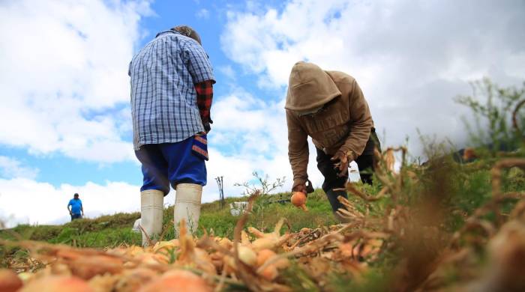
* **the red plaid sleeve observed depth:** 3.66 m
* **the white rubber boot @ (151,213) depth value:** 3.39 m
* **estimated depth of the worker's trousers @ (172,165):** 3.41 m
